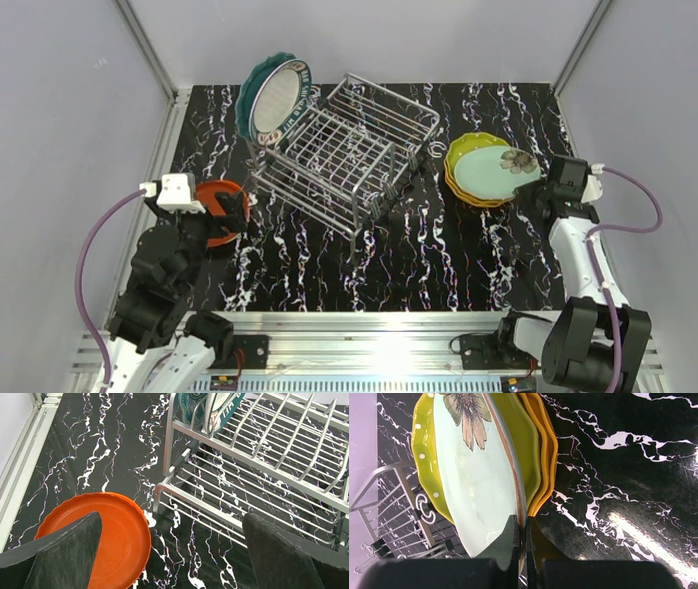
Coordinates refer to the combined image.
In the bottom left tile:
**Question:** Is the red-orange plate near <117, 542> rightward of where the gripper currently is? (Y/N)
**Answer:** N

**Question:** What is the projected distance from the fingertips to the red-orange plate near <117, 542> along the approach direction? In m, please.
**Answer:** 0.111 m

